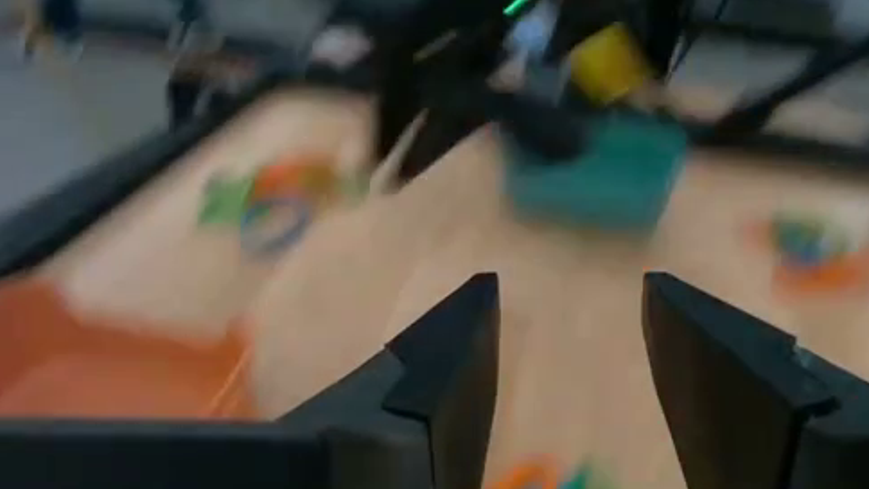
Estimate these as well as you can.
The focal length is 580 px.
what sideways direction should the teal basket at x=579, y=200 move in to be centred in the image horizontally?
A) left
B) right
A)
Depth from the camera, the teal basket at x=579, y=200 as reference: is the orange basket at x=33, y=362 closer or farther?
A) closer
B) farther
A)
Given that the teal basket at x=579, y=200 won't move, must the orange basket at x=33, y=362 go left or right to reach it?
A) left
B) right
B)
